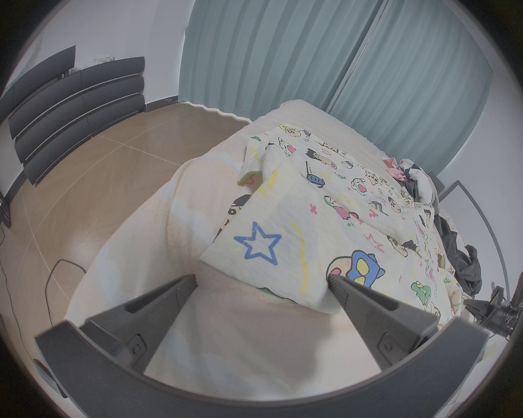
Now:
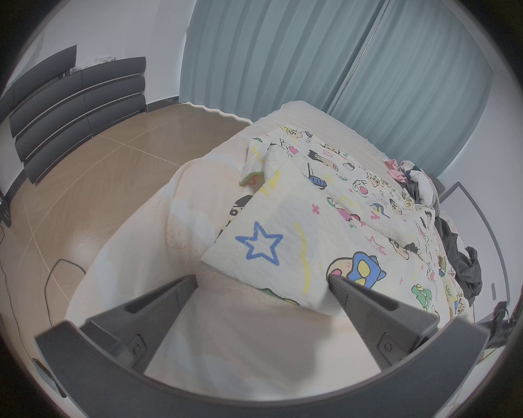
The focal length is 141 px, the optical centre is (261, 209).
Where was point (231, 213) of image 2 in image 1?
[230, 212]
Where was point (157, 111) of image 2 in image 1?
[156, 111]
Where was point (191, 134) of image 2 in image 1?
[190, 133]
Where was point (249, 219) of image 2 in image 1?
[248, 219]
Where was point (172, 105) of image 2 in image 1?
[171, 105]
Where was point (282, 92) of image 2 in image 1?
[282, 91]
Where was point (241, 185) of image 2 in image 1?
[239, 184]
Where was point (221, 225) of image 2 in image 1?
[219, 224]
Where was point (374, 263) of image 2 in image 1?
[373, 261]
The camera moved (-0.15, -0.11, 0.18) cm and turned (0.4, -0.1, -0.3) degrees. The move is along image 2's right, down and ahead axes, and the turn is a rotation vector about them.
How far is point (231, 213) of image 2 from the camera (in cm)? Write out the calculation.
In image 1: (230, 212)
Lens distortion: small
Without the rotation = (230, 212) rotated by (-0.4, 0.1, 0.3) degrees = (230, 213)
Disparity in x = 230 − 231 = -1 px, too small to triangulate
Depth by eye ≈ 10.6 cm
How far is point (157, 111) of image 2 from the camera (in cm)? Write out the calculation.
In image 1: (156, 111)
Lens distortion: too large to triangulate
Depth by eye ≈ 105.2 cm
